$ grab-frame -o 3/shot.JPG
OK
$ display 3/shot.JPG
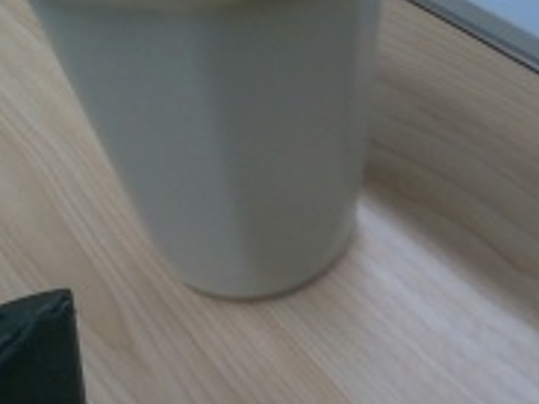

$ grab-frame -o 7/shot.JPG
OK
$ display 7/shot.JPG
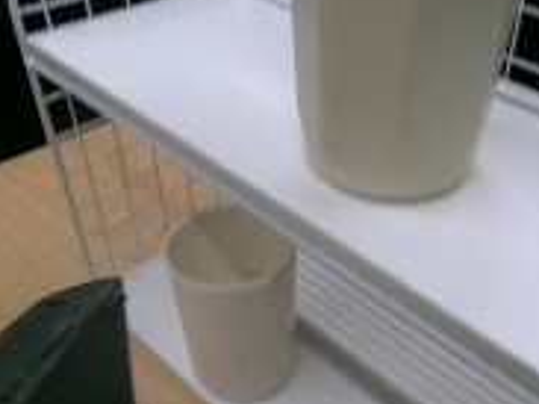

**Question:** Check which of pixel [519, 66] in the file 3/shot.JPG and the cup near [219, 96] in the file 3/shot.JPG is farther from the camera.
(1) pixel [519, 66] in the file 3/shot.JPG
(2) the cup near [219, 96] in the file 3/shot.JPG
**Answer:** 1

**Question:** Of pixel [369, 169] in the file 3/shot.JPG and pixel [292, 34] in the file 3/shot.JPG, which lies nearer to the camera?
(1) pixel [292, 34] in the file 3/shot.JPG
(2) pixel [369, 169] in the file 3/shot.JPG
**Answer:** 1

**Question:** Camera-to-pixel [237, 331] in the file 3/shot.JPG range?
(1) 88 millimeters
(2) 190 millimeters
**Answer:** 2

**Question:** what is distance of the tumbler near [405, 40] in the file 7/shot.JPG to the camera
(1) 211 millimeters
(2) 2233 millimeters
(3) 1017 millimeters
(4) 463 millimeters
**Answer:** 1

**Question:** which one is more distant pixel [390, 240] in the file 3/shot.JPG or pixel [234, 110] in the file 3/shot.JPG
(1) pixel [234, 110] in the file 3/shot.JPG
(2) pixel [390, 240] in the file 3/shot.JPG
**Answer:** 2

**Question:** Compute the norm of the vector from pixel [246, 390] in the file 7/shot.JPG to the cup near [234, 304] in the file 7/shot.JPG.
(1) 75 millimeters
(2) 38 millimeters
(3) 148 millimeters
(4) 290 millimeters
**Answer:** 1

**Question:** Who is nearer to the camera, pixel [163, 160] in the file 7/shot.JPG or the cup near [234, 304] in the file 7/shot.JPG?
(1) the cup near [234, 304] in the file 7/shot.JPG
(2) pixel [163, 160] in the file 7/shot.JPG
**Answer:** 1

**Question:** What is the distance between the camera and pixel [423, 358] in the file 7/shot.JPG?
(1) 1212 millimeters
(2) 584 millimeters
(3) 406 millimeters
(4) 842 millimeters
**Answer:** 3

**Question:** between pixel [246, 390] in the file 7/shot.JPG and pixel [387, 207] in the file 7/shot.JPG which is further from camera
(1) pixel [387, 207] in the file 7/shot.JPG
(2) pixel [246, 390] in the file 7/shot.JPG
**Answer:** 2

